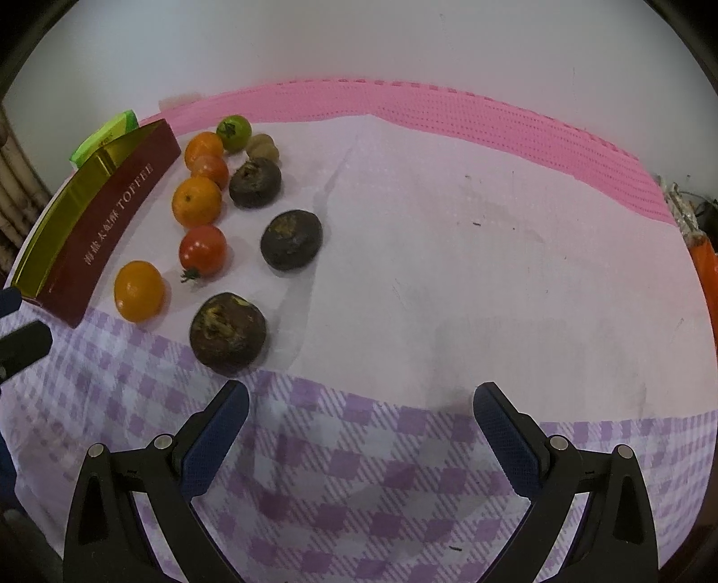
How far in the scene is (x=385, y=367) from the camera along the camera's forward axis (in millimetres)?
129

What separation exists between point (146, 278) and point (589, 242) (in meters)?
0.32

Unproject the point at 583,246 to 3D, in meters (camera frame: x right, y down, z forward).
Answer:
(0.177, -0.046, 0.163)

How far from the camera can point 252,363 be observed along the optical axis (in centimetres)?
13.0

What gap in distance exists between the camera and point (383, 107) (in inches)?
9.82

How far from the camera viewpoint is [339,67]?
285mm

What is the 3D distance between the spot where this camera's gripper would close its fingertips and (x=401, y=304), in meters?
0.04

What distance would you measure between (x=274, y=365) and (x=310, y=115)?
265 millimetres

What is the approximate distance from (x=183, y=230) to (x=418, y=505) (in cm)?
23.3

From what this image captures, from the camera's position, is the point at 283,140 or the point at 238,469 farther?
the point at 283,140

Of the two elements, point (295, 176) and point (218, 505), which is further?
point (295, 176)

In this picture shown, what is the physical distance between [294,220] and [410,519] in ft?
0.54

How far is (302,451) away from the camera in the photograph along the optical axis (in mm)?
111

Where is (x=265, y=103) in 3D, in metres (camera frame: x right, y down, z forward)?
(-0.125, -0.262, 0.275)

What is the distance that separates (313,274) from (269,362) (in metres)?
0.05

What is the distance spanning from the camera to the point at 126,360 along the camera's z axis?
0.422ft

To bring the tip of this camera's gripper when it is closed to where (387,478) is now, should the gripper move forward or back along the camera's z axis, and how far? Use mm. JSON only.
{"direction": "back", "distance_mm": 24}

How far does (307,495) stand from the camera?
0.10 meters

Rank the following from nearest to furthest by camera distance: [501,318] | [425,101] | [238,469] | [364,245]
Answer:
[238,469], [501,318], [364,245], [425,101]

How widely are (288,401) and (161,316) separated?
0.10 m

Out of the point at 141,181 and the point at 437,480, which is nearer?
the point at 437,480

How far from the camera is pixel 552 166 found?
8.27 inches

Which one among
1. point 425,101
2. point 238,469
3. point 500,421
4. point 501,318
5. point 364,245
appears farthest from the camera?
point 425,101

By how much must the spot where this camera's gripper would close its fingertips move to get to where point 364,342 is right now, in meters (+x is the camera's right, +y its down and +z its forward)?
(0.001, -0.018, 0.006)

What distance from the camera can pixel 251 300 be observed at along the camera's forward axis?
0.15 metres

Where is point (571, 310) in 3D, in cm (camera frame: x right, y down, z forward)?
(13.5, 0.4, 13.9)

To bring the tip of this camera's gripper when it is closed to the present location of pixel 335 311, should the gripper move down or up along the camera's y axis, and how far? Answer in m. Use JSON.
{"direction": "up", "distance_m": 0.033}
